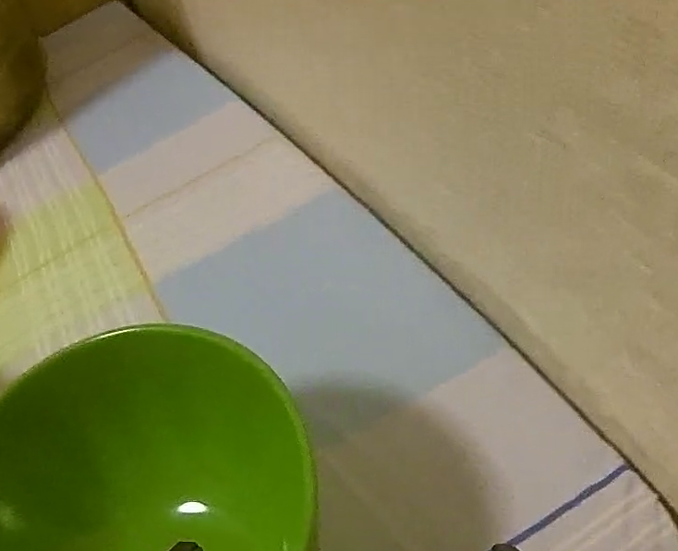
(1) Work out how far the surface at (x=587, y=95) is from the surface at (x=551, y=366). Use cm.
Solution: 13.4 centimetres
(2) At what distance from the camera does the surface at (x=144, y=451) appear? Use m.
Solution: 0.247 metres
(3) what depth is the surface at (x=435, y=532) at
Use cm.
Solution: 24.1 centimetres
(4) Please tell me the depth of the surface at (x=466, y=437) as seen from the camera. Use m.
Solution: 0.265 metres
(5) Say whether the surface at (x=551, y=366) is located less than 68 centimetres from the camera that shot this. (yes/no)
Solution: yes
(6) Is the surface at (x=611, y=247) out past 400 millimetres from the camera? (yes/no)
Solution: no
